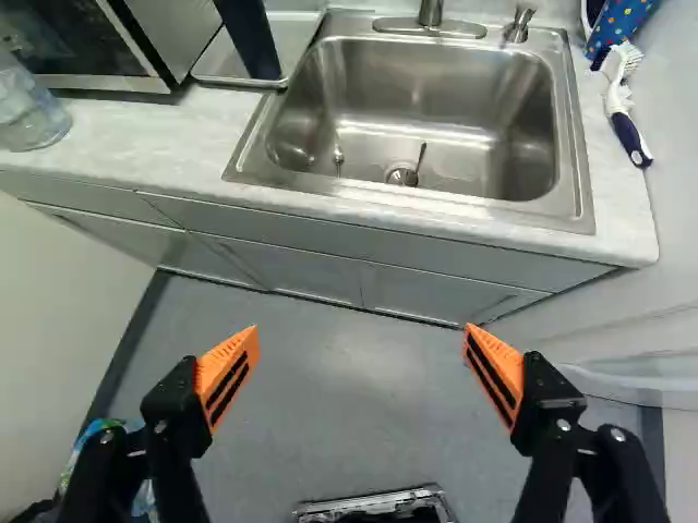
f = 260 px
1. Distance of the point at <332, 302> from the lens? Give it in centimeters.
About 112.7 centimeters from the camera.
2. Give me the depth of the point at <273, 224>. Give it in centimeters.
About 51.6 centimeters from the camera.
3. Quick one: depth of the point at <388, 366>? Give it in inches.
Maybe 44.0 inches.
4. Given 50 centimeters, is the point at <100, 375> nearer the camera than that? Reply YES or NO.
NO
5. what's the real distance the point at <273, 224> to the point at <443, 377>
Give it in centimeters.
Roughly 94.4 centimeters in a straight line.
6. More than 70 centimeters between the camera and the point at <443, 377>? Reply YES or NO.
YES
